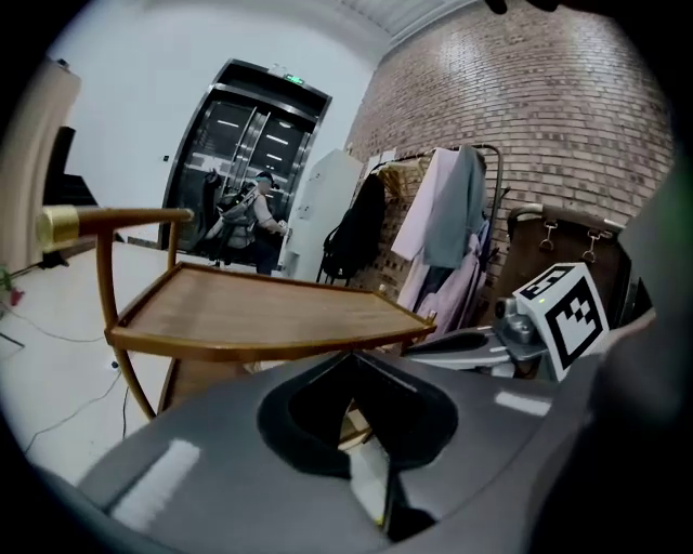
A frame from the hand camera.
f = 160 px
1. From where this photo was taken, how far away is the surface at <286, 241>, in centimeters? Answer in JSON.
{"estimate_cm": 175.1}
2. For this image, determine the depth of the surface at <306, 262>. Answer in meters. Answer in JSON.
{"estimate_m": 1.827}
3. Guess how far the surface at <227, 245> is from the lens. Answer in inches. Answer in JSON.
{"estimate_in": 53.4}
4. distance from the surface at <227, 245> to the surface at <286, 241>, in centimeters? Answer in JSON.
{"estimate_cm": 61.4}
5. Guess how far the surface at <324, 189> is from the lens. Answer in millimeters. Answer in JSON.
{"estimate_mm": 1698}
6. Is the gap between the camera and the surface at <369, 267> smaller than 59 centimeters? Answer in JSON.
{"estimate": false}
